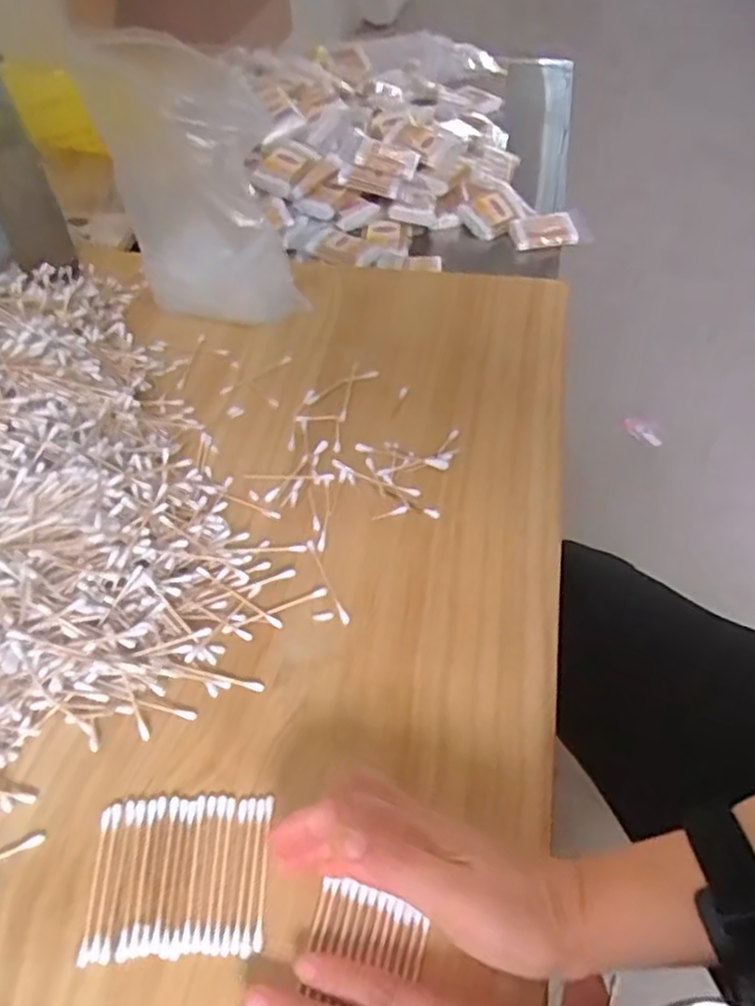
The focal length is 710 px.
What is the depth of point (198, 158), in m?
0.505
